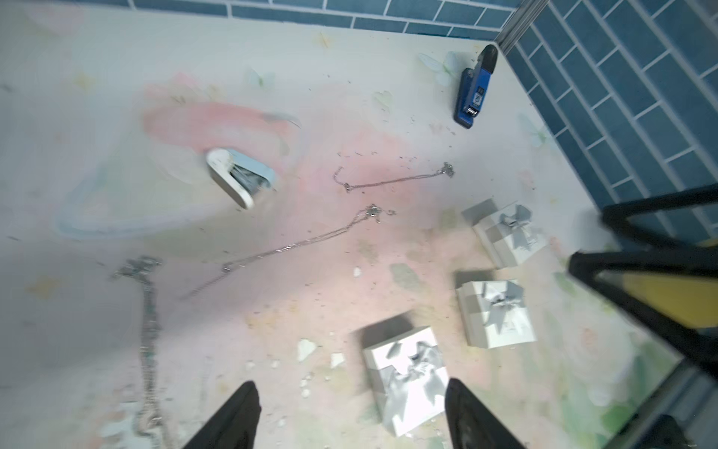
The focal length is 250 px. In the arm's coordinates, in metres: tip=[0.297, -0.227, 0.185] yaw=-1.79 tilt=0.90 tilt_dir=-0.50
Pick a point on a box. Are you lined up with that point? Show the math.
Box: at (405, 362)
Spot straight below the gripper: (292, 363)
Error right in the picture ≈ 0.108 m
Error up in the picture ≈ -0.001 m
Picture right, in the arm's axes = (cos(yaw), sin(yaw)) = (cos(-1.79), sin(-1.79)) = (-0.217, -0.976)
Picture up, in the arm's axes = (-sin(yaw), cos(yaw)) = (0.976, -0.217)
Move = error right × picture right + error up × picture up = 0.108 × (-0.217, -0.976) + (-0.001) × (0.976, -0.217) = (-0.024, -0.105) m
Target = tip + move = (0.297, -0.227) + (-0.024, -0.105) = (0.273, -0.332) m
Distance to move = √((-0.024)² + (-0.105)²) = 0.108 m
Lined up (within 0.02 m)? 0.108 ≥ 0.02, so no
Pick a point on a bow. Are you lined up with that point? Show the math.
Bow: at (524, 239)
Spot straight below the gripper: (292, 363)
Error right in the picture ≈ 0.306 m
Error up in the picture ≈ 0.145 m
Picture right, in the arm's axes = (cos(yaw), sin(yaw)) = (cos(-1.79), sin(-1.79)) = (-0.217, -0.976)
Picture up, in the arm's axes = (-sin(yaw), cos(yaw)) = (0.976, -0.217)
Move = error right × picture right + error up × picture up = 0.306 × (-0.217, -0.976) + 0.145 × (0.976, -0.217) = (0.075, -0.330) m
Target = tip + move = (0.297, -0.227) + (0.075, -0.330) = (0.372, -0.557) m
Distance to move = √(0.075² + (-0.330)²) = 0.338 m
Lined up (within 0.02 m)? 0.338 ≥ 0.02, so no
